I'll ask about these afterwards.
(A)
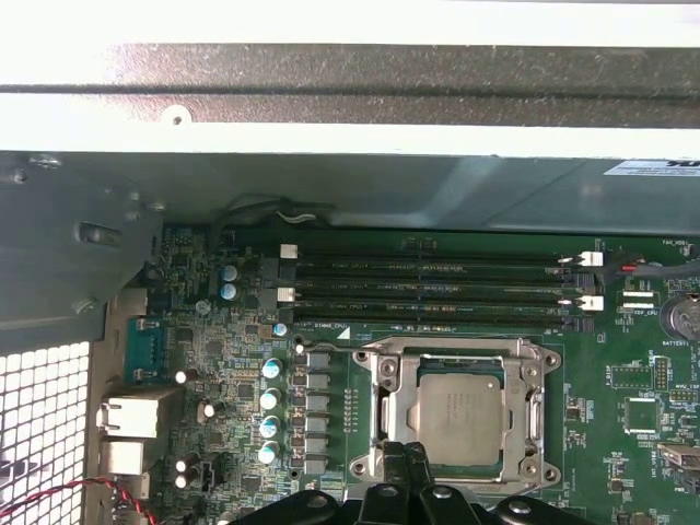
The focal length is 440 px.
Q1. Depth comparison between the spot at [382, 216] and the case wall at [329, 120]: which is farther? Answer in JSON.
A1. {"value": "spot at [382, 216]"}

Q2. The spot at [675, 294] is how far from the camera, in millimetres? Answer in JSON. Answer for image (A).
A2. {"value_mm": 215}

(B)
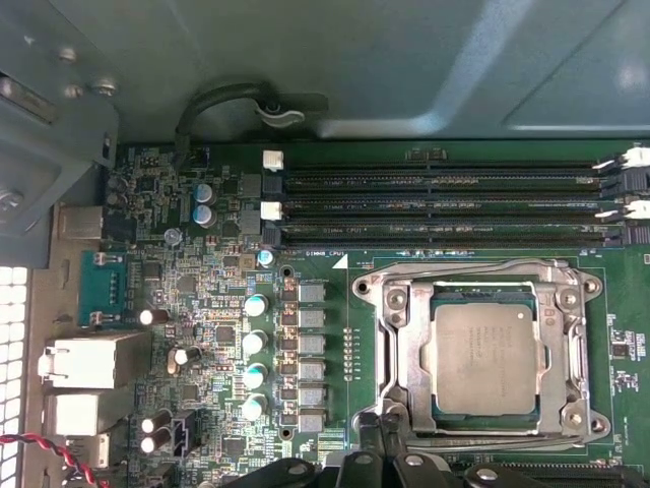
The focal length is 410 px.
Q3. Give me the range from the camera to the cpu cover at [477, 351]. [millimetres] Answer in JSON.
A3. {"value_mm": 157}

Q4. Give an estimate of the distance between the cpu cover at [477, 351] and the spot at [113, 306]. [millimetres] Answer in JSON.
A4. {"value_mm": 150}

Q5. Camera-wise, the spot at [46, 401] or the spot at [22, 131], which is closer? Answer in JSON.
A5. {"value": "spot at [22, 131]"}

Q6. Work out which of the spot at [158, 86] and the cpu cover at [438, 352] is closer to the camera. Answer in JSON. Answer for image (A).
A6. {"value": "spot at [158, 86]"}

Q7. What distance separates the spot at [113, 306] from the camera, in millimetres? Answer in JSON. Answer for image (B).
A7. {"value_mm": 169}

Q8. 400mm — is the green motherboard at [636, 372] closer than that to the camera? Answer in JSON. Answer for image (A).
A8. {"value": true}

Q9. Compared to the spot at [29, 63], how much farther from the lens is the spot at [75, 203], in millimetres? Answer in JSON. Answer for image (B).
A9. {"value_mm": 55}

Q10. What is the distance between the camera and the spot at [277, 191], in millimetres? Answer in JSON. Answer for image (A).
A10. {"value_mm": 166}

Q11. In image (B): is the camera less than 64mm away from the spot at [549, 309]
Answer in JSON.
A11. {"value": false}

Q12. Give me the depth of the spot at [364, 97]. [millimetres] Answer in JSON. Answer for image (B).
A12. {"value_mm": 146}

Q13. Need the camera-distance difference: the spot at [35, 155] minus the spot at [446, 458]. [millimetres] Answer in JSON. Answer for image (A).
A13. {"value_mm": -97}

